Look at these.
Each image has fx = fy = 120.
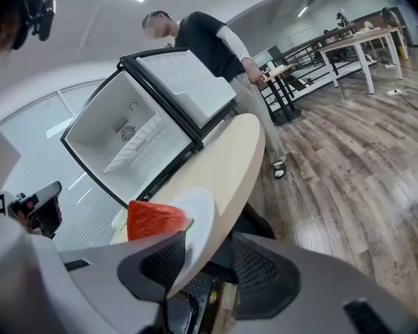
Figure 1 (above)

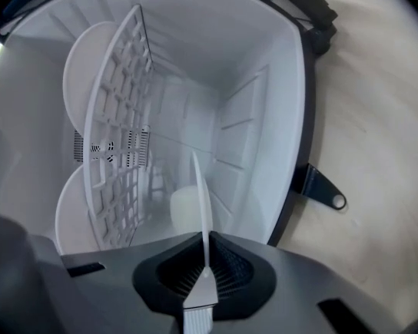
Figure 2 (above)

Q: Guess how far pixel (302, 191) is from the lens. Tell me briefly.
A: Around 9.6 centimetres.
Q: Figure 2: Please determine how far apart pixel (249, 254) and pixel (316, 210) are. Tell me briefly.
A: roughly 9.7 centimetres
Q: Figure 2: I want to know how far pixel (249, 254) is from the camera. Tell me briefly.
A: 6.1 centimetres.
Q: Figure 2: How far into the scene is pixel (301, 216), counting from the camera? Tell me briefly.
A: I'd estimate 10.9 centimetres.
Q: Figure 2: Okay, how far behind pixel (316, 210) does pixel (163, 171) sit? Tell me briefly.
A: Approximately 17.2 centimetres.
